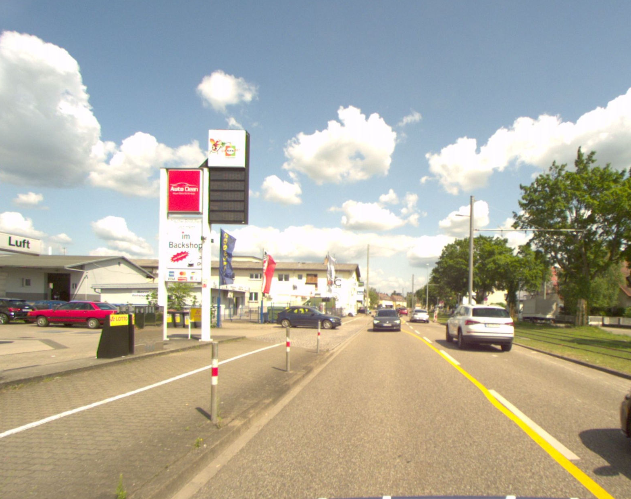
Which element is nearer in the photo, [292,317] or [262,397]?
[262,397]

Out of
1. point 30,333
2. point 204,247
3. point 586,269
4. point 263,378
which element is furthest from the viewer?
point 586,269

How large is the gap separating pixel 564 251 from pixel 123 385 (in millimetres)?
32673

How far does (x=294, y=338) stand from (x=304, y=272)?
139 ft

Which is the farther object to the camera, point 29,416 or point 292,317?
point 292,317

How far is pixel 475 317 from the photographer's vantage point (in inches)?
419

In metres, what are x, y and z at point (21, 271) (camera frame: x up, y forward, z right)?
(-3.26, 49.80, -32.69)

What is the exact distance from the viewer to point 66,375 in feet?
25.8

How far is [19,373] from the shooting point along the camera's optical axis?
29.4 ft

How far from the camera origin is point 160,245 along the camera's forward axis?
46.4 ft

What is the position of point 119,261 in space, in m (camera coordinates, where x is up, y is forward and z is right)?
(-2.09, 53.59, -24.29)

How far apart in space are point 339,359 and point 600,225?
99.5 feet

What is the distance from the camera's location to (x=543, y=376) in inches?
298

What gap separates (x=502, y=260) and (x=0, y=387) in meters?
43.4

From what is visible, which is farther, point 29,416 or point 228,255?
point 228,255

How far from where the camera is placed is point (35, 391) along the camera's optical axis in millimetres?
6956

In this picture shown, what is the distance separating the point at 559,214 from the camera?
94.0ft

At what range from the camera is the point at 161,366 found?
366 inches

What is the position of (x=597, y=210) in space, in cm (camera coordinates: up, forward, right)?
(314, 2477, 2110)

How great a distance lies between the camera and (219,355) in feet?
37.1

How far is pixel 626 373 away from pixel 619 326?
107 ft

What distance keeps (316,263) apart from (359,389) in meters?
56.7

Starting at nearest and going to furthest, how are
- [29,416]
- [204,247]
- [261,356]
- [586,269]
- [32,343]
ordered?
1. [29,416]
2. [261,356]
3. [204,247]
4. [32,343]
5. [586,269]
